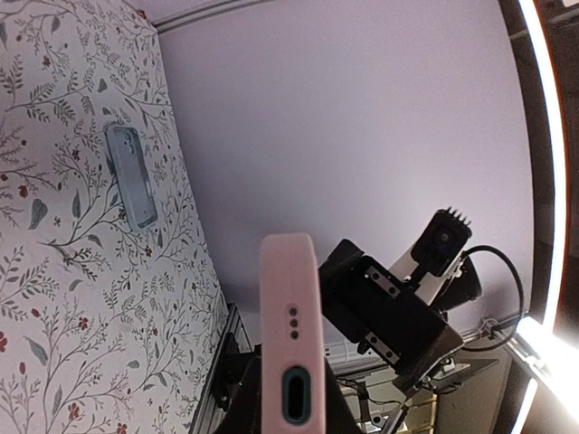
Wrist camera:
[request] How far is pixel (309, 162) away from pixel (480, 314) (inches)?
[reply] 27.9 inches.
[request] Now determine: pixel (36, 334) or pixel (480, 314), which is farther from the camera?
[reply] Pixel (480, 314).
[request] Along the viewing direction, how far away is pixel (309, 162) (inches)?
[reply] 27.6 inches.
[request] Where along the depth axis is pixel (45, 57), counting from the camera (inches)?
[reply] 9.3 inches.
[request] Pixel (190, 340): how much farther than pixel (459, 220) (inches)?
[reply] 10.3 inches.
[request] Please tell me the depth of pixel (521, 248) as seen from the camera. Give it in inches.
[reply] 29.7 inches.
